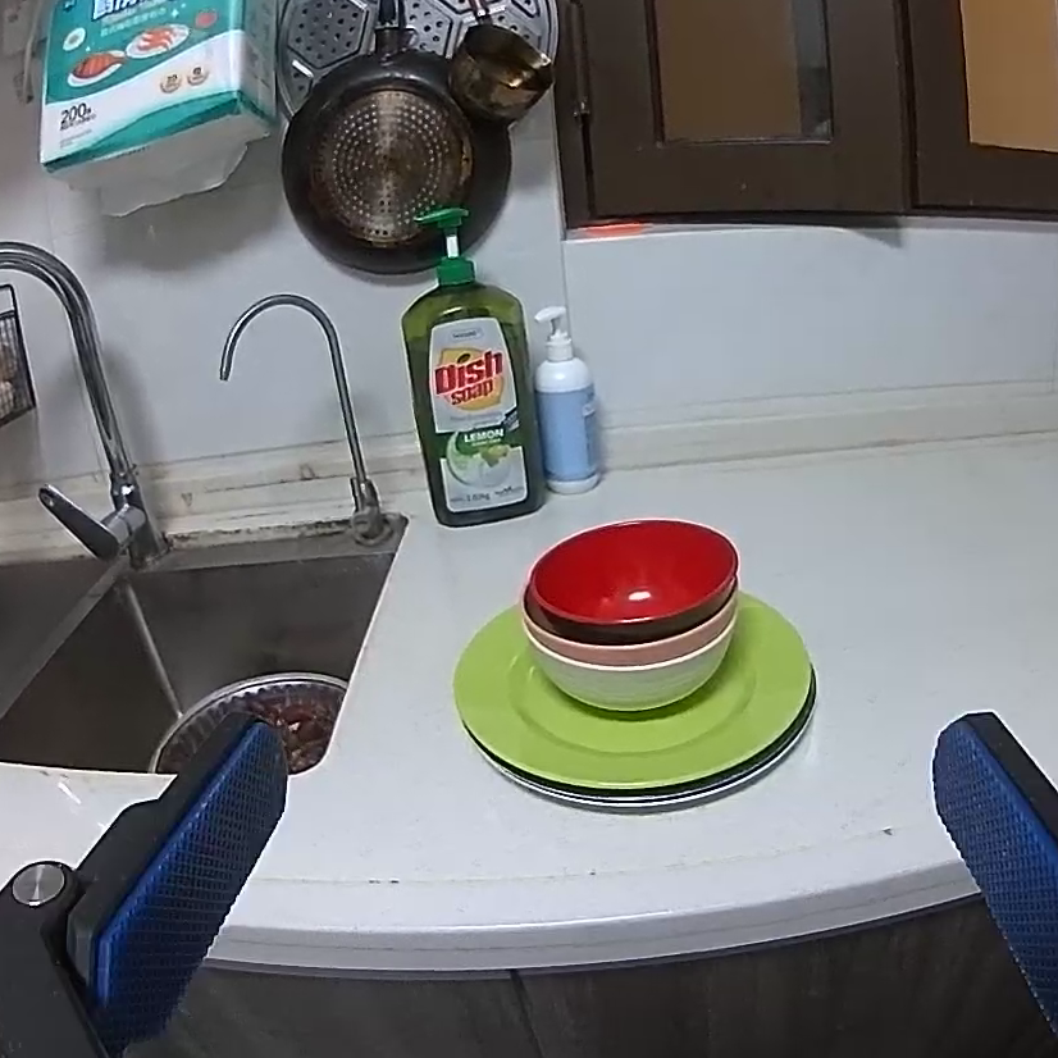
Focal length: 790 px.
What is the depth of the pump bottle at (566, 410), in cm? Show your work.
Real size ≈ 17.3 cm
Edges: (554, 309), (577, 492)
Size in pixels = √((577 - 554)² + (492 - 309)²) = 184 px
Depth = focal length · real size / size in pixels = 790 · 17.3 / 184 = 74.3 cm
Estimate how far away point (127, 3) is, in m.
0.504
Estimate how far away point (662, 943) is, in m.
0.317
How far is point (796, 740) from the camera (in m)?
0.408
